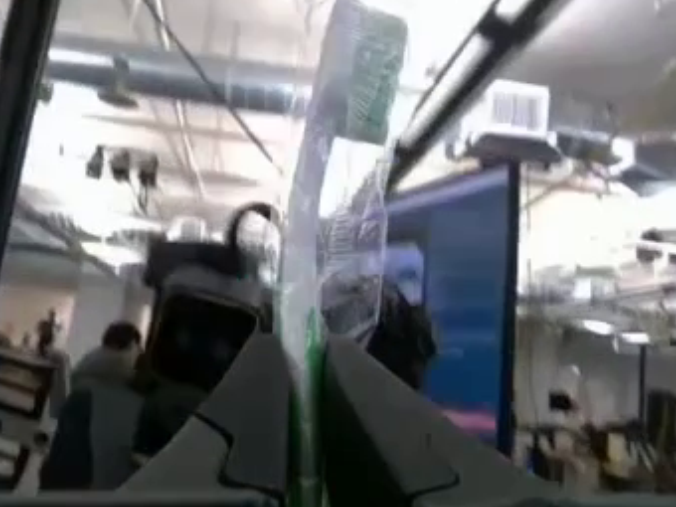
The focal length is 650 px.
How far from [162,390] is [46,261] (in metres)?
4.59

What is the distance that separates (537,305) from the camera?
5.19 meters

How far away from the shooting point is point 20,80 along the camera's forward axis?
0.55 metres

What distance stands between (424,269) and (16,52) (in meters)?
0.72

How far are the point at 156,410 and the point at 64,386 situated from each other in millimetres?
45

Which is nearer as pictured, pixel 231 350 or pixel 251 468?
pixel 251 468

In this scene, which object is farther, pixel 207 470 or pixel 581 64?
pixel 581 64

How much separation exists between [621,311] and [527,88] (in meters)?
2.31

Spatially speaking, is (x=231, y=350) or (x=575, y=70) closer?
(x=231, y=350)

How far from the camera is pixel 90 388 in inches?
9.55

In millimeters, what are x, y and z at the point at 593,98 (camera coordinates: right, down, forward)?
(1410, -873, 3859)

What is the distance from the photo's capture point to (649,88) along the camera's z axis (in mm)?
3761

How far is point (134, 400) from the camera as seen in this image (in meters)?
0.24

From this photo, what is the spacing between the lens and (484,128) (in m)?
3.57

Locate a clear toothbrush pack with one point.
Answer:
[331, 191]

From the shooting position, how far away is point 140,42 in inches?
128.60

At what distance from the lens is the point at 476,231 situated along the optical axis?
3.321 ft

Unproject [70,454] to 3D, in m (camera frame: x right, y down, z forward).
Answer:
(-0.101, 0.076, 0.232)
